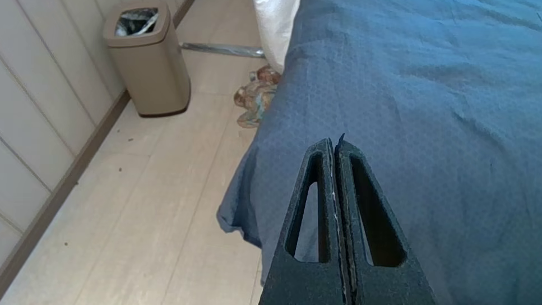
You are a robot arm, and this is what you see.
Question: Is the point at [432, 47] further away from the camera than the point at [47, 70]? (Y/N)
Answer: N

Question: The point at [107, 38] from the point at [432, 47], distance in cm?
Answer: 93.7 centimetres

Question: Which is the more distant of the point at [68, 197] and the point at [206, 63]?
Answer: The point at [206, 63]

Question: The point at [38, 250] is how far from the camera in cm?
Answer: 101.7 centimetres

